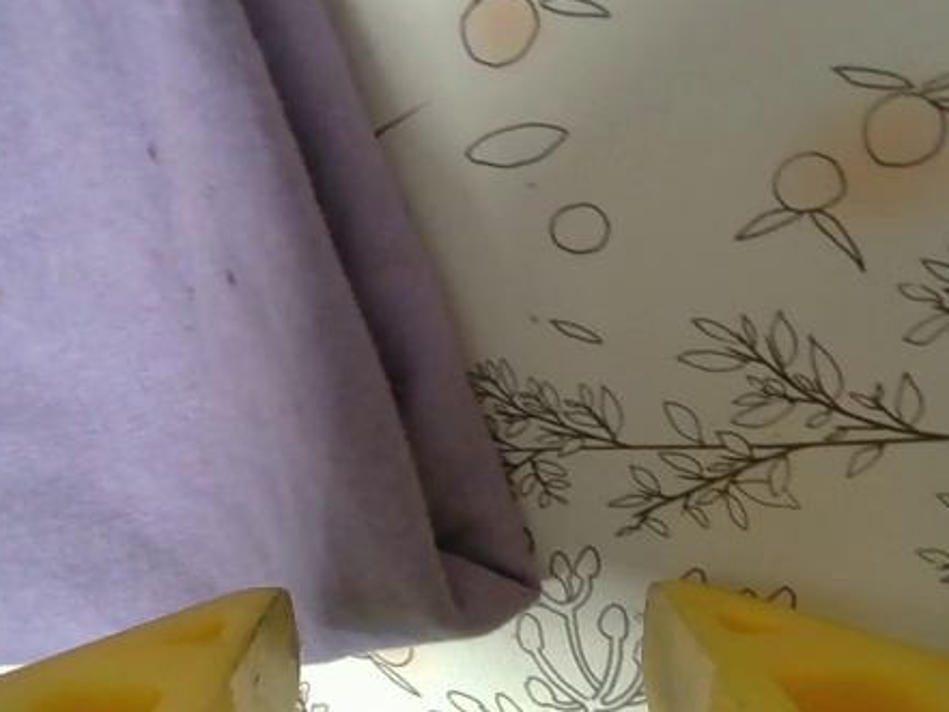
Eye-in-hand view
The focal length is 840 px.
Give the two-axis move, ignoring depth, that centers the gripper on the lilac cloth near 112,351. Answer in centimeters. Use signs: + is right and down. [-4.9, -1.7]
How far is it, along the gripper's heading, from the fingertips to the lilac cloth near 112,351, in centimeters? 3.3
